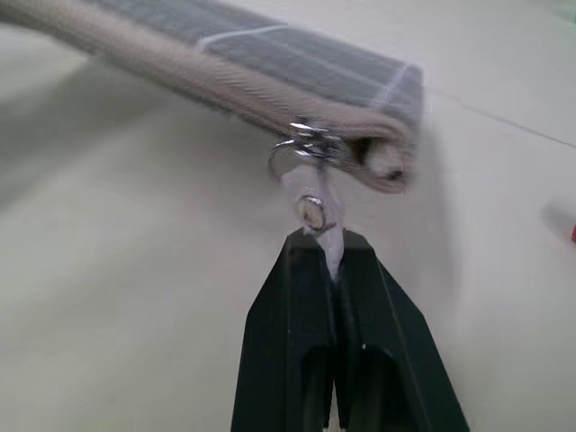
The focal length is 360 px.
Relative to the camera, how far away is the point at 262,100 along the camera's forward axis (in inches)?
3.36

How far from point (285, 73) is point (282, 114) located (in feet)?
0.060

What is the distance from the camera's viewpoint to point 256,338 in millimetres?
61

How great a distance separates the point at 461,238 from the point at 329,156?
0.089m

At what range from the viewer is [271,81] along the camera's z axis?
86mm

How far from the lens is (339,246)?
2.89 inches

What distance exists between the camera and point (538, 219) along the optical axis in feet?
0.508

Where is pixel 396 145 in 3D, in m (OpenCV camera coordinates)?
(0.027, -0.017, 0.084)

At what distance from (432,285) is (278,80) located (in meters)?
0.089

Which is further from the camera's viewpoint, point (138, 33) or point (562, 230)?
point (562, 230)

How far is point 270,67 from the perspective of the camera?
0.096 metres

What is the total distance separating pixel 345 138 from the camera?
83 mm

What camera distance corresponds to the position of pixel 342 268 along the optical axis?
70 mm

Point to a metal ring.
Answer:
(310,211)

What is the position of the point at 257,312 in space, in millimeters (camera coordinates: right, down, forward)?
(-5, 18, 65)

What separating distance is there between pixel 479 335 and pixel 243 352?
89 mm

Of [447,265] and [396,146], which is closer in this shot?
[396,146]

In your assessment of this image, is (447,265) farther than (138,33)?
Yes
